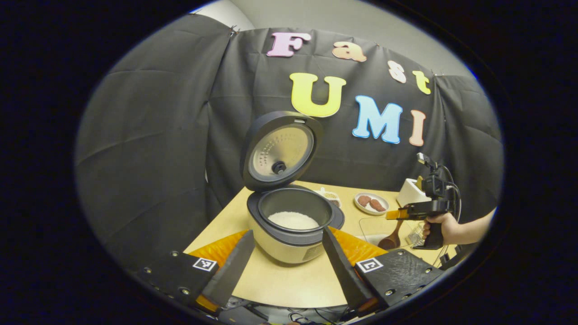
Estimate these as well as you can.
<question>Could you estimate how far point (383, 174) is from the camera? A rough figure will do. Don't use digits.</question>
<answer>Ninety centimetres.</answer>
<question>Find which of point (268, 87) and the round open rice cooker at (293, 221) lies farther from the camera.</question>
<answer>Point (268, 87).</answer>
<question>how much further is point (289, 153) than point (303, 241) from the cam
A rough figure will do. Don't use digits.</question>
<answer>Seventeen centimetres.</answer>
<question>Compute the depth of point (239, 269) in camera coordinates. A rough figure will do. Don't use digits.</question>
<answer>Eight centimetres.</answer>
